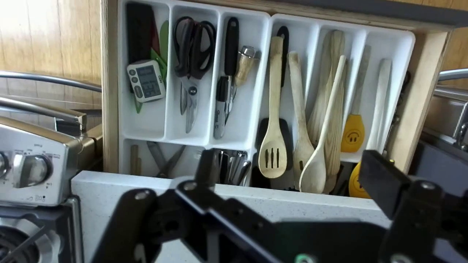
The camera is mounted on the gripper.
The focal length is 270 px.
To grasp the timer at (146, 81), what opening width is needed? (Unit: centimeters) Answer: roughly 6.3cm
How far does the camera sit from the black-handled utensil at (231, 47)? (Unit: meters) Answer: Somewhere near 0.527m.
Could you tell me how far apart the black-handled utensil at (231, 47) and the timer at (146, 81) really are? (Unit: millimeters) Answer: roughly 189mm
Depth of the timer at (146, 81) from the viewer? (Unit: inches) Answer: Estimated at 21.7in.
